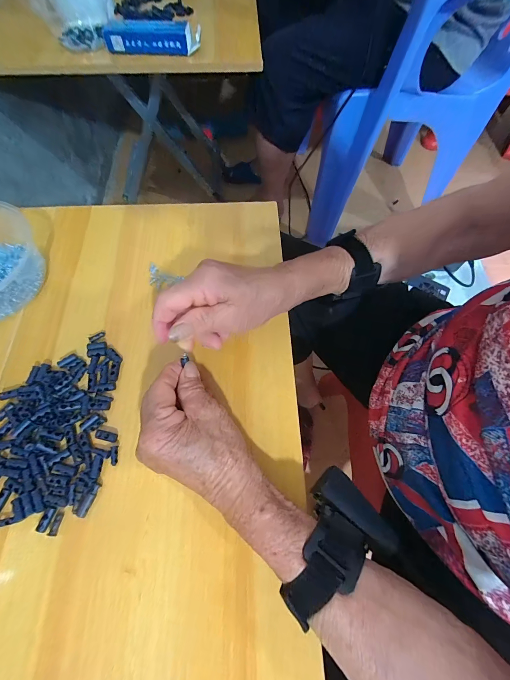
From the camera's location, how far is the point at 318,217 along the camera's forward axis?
93.7 cm

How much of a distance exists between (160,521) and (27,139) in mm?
874

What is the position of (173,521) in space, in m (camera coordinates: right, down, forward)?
(-0.068, 0.152, 0.241)

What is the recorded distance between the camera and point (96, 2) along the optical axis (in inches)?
20.12

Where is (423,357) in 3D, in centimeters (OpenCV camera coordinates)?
(18.3, 1.9, 31.2)

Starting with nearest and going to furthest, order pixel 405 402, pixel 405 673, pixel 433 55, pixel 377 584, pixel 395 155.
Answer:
pixel 405 673 < pixel 377 584 < pixel 405 402 < pixel 433 55 < pixel 395 155

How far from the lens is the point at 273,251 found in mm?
356

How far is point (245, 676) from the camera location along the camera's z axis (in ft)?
0.663

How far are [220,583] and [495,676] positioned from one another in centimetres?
17.1

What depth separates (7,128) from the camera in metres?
0.612

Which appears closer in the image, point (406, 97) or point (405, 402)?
point (405, 402)

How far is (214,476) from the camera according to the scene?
20.4 cm

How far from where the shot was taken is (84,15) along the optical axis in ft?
1.688

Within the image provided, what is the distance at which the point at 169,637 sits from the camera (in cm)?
20.9

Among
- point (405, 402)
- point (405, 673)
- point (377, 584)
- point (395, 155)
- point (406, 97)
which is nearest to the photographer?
point (405, 673)

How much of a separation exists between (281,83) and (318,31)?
0.321 feet

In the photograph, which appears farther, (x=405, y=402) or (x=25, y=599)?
(x=405, y=402)

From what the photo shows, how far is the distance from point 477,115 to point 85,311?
3.343 feet

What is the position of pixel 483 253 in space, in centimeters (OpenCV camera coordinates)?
(23.6, -8.9, 29.6)

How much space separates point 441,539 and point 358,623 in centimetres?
14.7

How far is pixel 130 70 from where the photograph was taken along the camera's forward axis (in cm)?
50.9

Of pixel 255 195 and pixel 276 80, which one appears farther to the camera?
pixel 255 195

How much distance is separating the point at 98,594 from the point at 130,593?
0.024m
